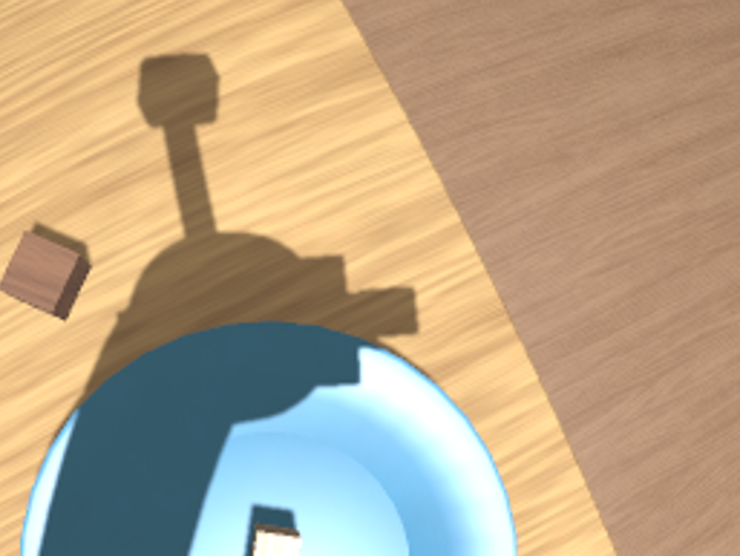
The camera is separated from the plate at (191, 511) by 35.8 cm.
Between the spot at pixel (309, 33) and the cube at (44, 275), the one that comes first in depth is the cube at (44, 275).
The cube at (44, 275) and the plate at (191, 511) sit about 13.4 cm from each other.
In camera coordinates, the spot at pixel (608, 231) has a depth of 147.3 cm.
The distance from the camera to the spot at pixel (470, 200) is 143.4 cm.
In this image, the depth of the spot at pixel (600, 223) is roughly 147.3 cm.
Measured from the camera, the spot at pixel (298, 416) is 37.2 cm away.
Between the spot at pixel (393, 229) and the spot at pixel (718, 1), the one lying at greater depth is the spot at pixel (718, 1).
